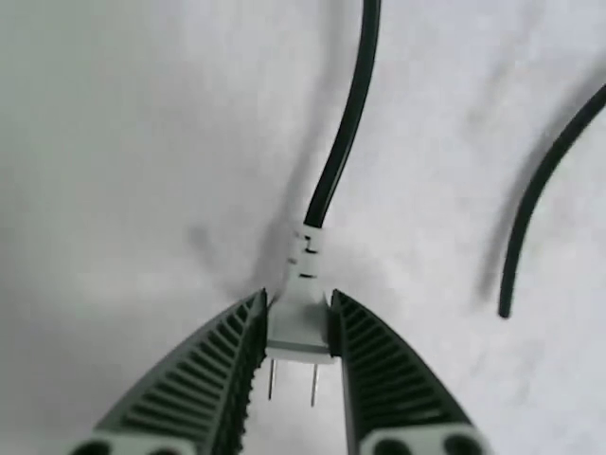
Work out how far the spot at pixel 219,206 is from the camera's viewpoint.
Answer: 135mm.
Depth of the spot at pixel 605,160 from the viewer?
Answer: 121mm.
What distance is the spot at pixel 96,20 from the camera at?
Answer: 115mm.
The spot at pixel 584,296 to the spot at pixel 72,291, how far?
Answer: 169mm.
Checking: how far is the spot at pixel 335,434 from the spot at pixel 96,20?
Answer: 163mm.
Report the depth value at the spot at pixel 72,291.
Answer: 147mm.
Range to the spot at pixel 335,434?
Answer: 170mm.
